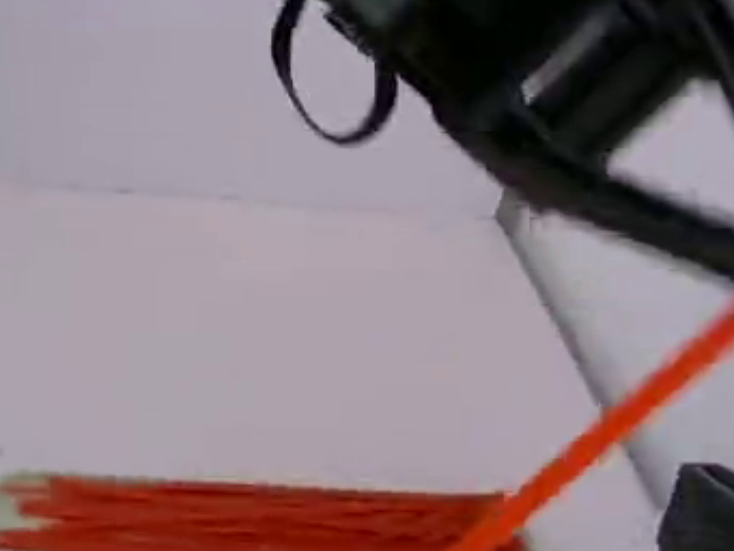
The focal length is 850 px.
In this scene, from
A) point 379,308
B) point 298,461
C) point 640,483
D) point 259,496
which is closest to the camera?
point 259,496

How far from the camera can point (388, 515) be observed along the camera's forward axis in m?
0.609

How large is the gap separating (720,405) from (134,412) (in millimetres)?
432

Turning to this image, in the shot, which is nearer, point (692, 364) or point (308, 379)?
point (692, 364)

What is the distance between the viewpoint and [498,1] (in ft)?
0.596

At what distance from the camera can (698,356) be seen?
18.2 centimetres

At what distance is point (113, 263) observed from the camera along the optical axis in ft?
2.581

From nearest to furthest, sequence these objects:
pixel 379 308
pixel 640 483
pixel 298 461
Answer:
pixel 298 461 → pixel 640 483 → pixel 379 308

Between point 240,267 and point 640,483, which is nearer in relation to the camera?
point 640,483

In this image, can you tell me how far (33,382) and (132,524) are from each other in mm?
159

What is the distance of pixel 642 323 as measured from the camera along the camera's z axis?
0.755m

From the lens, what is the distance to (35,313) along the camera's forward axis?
707mm

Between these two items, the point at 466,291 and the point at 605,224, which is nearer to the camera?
the point at 605,224

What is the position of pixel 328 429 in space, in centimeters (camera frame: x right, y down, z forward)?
(-3.2, 12.0, 67.6)

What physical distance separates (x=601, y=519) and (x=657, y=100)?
529 millimetres

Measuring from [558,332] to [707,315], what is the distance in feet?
0.614

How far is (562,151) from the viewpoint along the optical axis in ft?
0.619

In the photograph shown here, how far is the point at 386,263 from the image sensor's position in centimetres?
88.3

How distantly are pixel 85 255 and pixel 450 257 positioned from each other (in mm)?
382

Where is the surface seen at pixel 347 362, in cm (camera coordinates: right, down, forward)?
(-1.9, 7.5, 74.4)

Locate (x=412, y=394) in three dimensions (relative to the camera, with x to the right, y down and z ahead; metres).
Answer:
(0.036, 0.099, 0.729)

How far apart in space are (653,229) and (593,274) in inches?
26.31

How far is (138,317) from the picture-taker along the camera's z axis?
734mm
